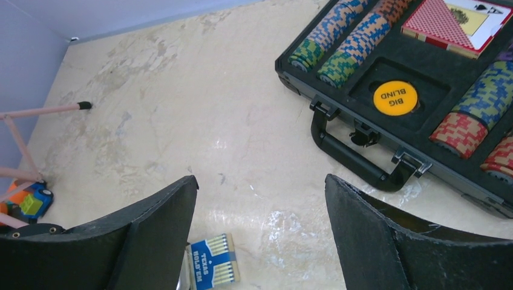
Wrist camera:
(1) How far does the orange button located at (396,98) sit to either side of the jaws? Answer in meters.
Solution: 0.167 meters right, approximately.
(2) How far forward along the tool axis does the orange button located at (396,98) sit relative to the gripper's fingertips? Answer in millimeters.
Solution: The orange button located at (396,98) is 179 millimeters ahead.
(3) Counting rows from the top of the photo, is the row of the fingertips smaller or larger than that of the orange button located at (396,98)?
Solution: The row number is larger for the fingertips.
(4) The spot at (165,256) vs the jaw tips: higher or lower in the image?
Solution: The spot at (165,256) is lower in the image.
